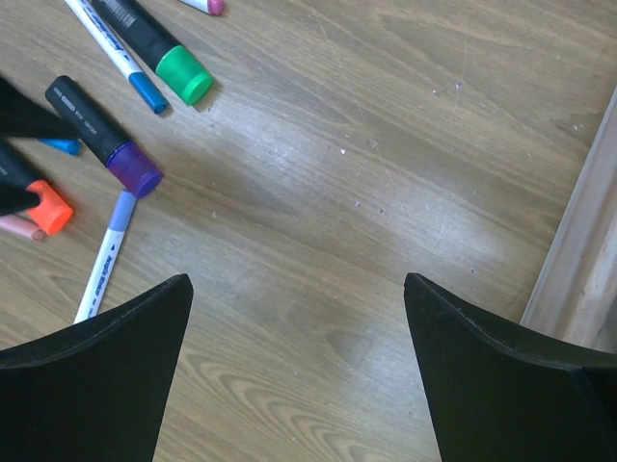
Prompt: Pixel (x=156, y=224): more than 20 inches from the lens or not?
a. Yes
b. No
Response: b

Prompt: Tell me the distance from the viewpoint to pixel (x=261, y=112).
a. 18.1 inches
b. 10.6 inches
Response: b

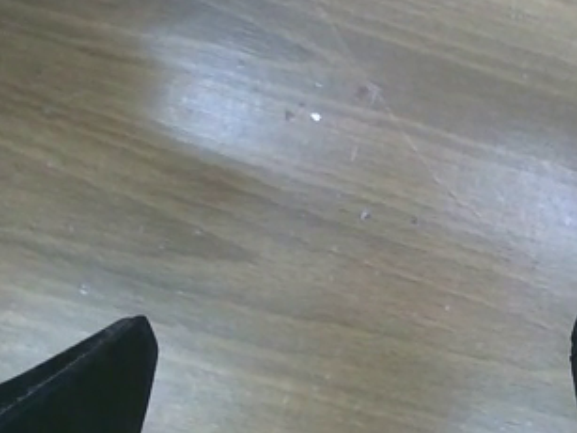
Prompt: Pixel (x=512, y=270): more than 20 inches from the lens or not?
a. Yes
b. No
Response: b

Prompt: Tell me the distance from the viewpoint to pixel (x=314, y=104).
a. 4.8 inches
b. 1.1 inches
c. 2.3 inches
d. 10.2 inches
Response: d

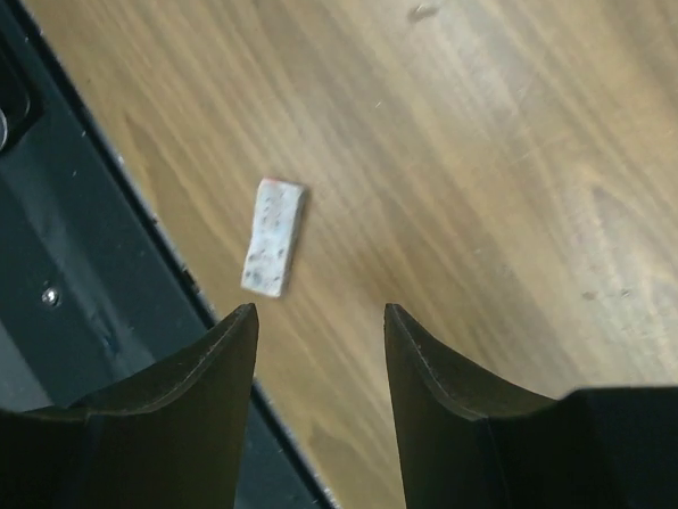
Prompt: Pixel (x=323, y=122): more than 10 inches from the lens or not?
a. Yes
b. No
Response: b

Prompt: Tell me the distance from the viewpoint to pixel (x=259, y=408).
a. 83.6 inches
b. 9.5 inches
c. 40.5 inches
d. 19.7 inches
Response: b

